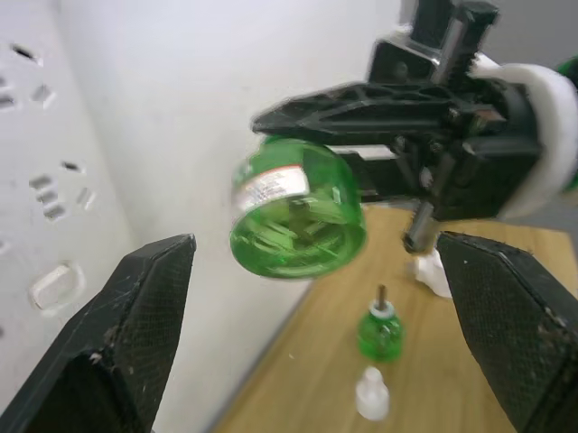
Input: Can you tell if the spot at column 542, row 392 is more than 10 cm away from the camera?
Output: nope
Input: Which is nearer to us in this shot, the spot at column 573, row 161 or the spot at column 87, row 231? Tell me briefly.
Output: The spot at column 573, row 161 sits closer.
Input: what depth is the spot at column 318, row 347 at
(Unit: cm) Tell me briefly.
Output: Roughly 36.4 cm from the viewpoint.
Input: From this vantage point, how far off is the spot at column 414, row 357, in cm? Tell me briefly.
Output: 34.0 cm or so.
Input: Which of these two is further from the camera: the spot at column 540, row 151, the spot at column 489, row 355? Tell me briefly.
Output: the spot at column 540, row 151
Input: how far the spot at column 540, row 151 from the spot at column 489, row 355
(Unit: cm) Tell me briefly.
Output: 8.7 cm
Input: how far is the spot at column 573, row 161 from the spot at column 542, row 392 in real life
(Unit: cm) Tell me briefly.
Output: They're about 9.9 cm apart.
